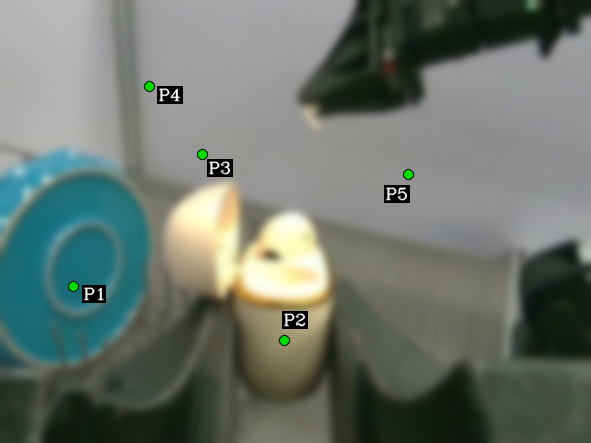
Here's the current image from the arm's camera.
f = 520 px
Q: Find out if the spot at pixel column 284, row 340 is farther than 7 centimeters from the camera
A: Yes.
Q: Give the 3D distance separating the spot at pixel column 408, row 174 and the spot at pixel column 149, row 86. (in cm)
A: The estimated distance from the spot at pixel column 149, row 86 to the spot at pixel column 408, row 174 is 50.0 centimeters.
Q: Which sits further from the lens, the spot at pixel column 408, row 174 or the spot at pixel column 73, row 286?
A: Between the spot at pixel column 73, row 286 and the spot at pixel column 408, row 174, the greater distance from the camera belongs to the spot at pixel column 408, row 174.
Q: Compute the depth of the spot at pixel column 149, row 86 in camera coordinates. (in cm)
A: The range from the camera to the spot at pixel column 149, row 86 is 95.0 centimeters.
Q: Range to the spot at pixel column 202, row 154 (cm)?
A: In this image, the depth of the spot at pixel column 202, row 154 is roughly 96.0 centimeters.
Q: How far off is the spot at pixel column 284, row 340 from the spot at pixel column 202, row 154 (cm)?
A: As the crow flies, the spot at pixel column 202, row 154 to the spot at pixel column 284, row 340 is 87.9 centimeters.
